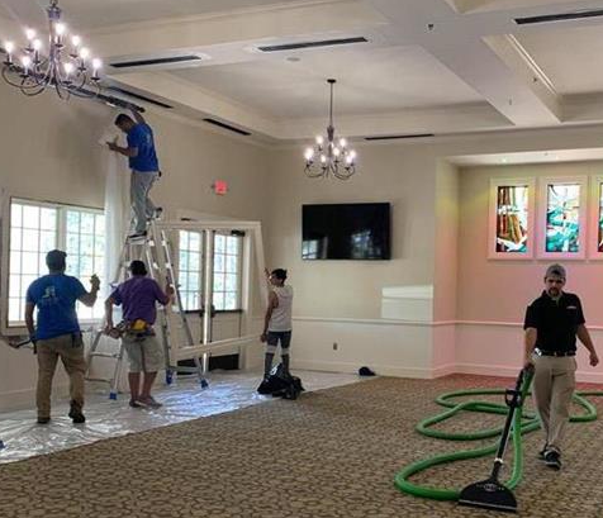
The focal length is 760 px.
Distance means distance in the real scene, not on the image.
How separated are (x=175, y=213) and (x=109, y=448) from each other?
478 cm

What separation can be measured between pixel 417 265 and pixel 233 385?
344 centimetres

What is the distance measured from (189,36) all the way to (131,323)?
290 cm

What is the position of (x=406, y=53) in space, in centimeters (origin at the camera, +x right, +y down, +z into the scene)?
(113, -221, 824)

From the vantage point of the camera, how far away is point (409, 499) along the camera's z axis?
476 centimetres

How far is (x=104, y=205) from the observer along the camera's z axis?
30.4 ft

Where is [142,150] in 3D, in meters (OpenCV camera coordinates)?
(-1.82, -1.25, 8.95)

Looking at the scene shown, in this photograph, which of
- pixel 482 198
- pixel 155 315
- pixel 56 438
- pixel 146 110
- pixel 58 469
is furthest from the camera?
pixel 482 198

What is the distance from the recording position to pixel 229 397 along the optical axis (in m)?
8.93

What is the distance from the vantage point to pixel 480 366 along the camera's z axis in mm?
11955

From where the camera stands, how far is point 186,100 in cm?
985

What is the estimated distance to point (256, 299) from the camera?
39.8 ft

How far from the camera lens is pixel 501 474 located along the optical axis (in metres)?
5.35

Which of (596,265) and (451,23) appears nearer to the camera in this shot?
(451,23)

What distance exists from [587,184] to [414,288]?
3033mm

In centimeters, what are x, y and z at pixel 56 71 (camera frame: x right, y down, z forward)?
(-198, -151, 637)

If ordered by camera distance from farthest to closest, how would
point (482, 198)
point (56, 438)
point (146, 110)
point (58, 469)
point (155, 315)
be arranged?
point (482, 198) > point (146, 110) > point (155, 315) > point (56, 438) > point (58, 469)

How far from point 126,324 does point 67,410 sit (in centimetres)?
106

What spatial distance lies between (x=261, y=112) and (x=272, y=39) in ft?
14.2

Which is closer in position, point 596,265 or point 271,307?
point 271,307

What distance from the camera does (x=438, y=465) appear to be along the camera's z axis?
18.6 feet

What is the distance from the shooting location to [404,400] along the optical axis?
8882 millimetres

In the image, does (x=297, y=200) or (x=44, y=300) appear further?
(x=297, y=200)
